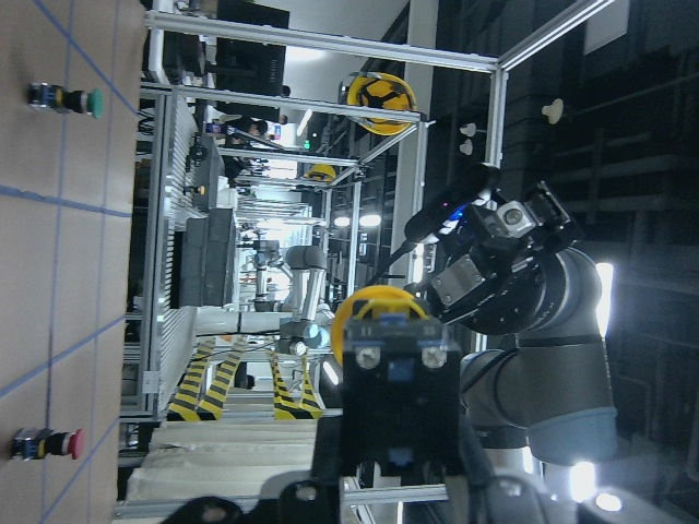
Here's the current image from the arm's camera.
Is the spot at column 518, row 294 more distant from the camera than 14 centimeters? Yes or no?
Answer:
Yes
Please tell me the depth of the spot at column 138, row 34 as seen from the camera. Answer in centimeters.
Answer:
Approx. 113.8 centimeters
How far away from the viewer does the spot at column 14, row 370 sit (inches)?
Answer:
Approx. 25.1 inches
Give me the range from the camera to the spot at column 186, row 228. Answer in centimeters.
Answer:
Approx. 187.1 centimeters
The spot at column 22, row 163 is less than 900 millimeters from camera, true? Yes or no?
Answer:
Yes
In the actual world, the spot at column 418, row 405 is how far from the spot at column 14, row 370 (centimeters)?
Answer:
Approx. 67.6 centimeters
